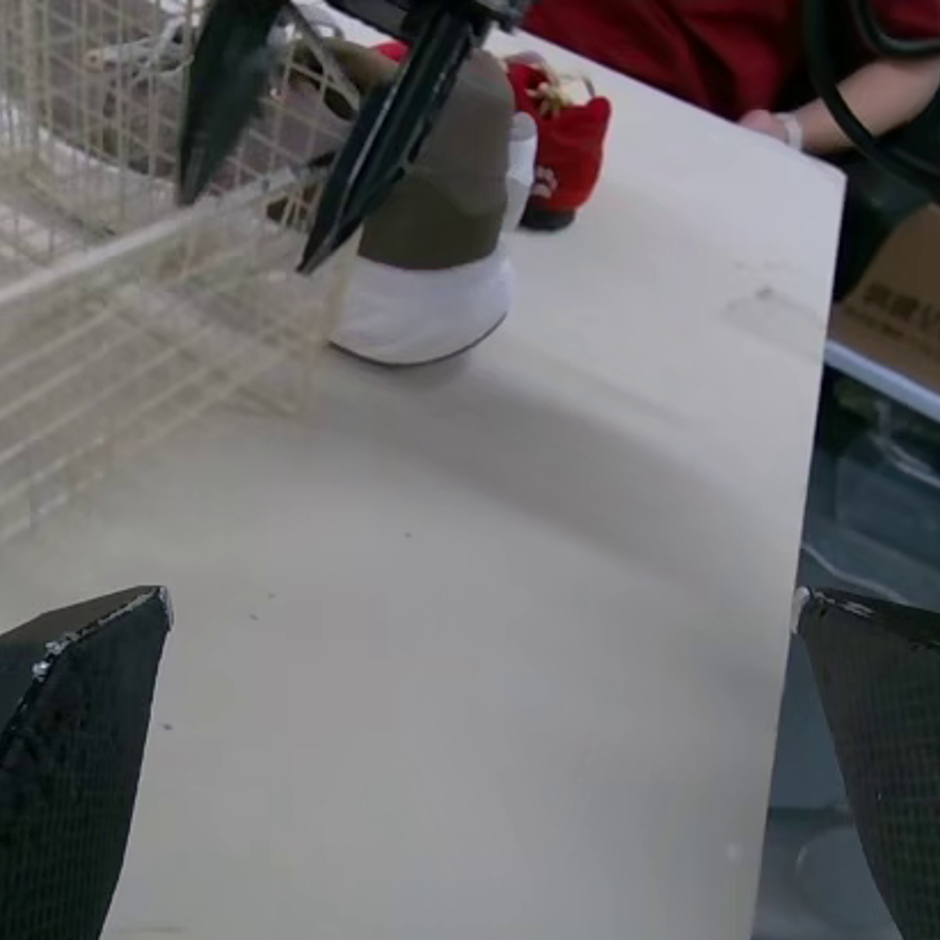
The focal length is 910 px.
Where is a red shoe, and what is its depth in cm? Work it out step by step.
Pixel: (570, 124)
Edges: (557, 73), (570, 223)
Size in the image = √((570 − 557)² + (223 − 73)²) = 151 px
True size ≈ 7.2 cm
Distance = focal length × true size / size in the image = 910 × 7.2 / 151 = 43.4 cm
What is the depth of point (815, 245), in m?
0.55
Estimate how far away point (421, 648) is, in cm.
26.0
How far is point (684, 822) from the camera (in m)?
0.24
